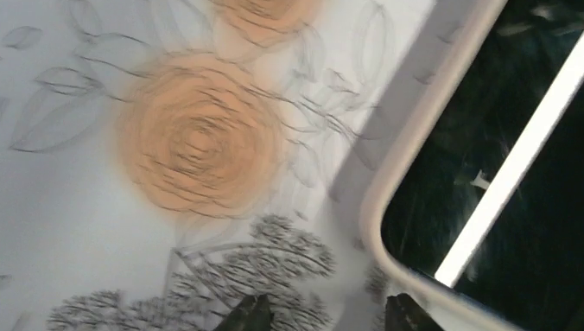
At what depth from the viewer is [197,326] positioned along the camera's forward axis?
0.097 meters

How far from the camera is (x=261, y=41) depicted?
9.4 cm

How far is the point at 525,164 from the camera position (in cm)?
9.4

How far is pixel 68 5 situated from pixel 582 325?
0.158 m

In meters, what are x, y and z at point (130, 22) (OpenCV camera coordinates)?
(-0.039, -0.034, 0.094)

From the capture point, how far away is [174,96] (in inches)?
3.74

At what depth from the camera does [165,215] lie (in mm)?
96

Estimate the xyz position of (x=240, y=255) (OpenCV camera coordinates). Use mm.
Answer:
(-13, 23, 96)

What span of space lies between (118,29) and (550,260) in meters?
0.127

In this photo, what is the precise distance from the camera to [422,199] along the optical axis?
95 mm

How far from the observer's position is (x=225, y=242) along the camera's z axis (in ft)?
0.316

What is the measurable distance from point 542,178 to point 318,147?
2.39 inches

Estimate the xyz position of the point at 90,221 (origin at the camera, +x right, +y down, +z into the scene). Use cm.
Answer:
(-5.0, 1.4, 9.6)

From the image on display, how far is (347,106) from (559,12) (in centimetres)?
6.1

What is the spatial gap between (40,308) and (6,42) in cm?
6.6

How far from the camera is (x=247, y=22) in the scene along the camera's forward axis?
0.308 ft

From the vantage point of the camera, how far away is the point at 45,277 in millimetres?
97
